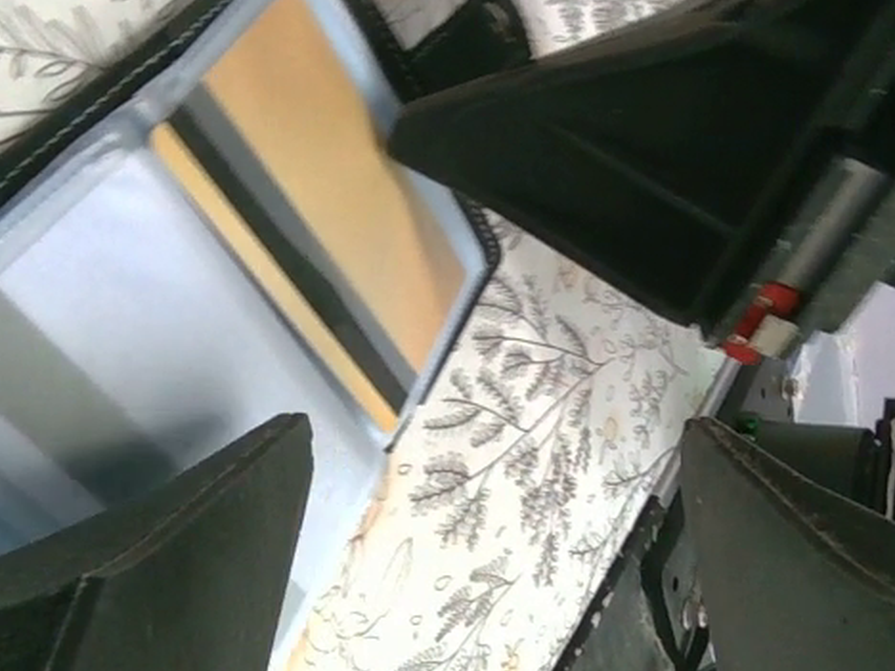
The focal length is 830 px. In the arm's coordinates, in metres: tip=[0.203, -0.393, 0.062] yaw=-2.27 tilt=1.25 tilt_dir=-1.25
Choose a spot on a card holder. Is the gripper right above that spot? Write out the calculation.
Card holder: at (197, 272)
Spot straight below the gripper: (322, 423)
Error right in the image ≈ -0.032 m
Error up in the image ≈ 0.028 m
Image right, in the arm's axes = (cos(yaw), sin(yaw)) = (cos(-2.27), sin(-2.27)) = (-0.644, -0.765)
Image up, in the arm's axes = (-sin(yaw), cos(yaw)) = (0.765, -0.644)
Move = error right × image right + error up × image up = -0.032 × (-0.644, -0.765) + 0.028 × (0.765, -0.644) = (0.042, 0.006) m
New position = tip + move = (0.203, -0.393) + (0.042, 0.006) = (0.245, -0.387) m
Distance to move = √(0.042² + 0.006²) = 0.042 m
Lined up (within 0.02 m)? 0.042 ≥ 0.02, so no
